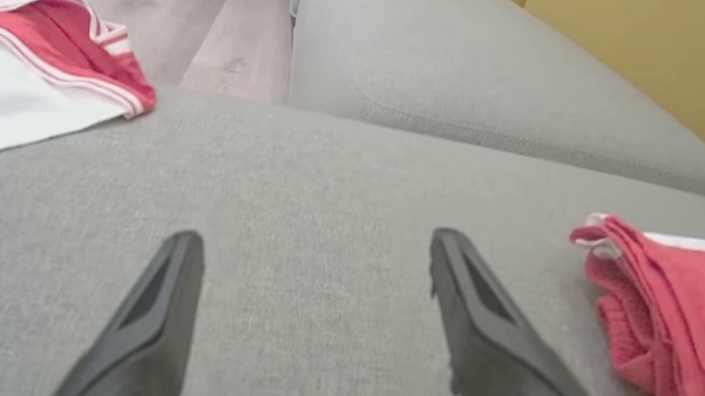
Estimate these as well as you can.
Q1. For my depth test, please say which of pixel (541,76) and pixel (17,166) is the farther object.
A1. Given pixel (541,76) and pixel (17,166), the farther one from the lens is pixel (541,76).

Q2. What's the camera's distance to pixel (53,198)? Round it.
A2. The z-distance from the camera to pixel (53,198) is 27 centimetres.

Q3. Camera distance of pixel (351,342)? Round it.
A3. Pixel (351,342) appears at a camera distance of 24 centimetres.

Q4. Need depth of pixel (249,62) from the camera. Round it.
A4. The image puts pixel (249,62) at a depth of 165 centimetres.

Q5. What's the distance from my viewpoint to pixel (372,88)? Round it.
A5. Relative to the camera, pixel (372,88) sits at a depth of 69 centimetres.

